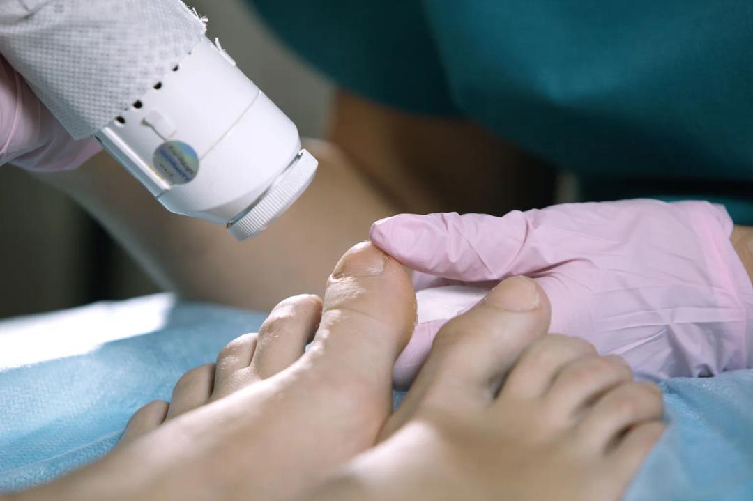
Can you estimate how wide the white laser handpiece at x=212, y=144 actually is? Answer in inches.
2.5

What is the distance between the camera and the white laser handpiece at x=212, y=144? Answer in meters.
0.482

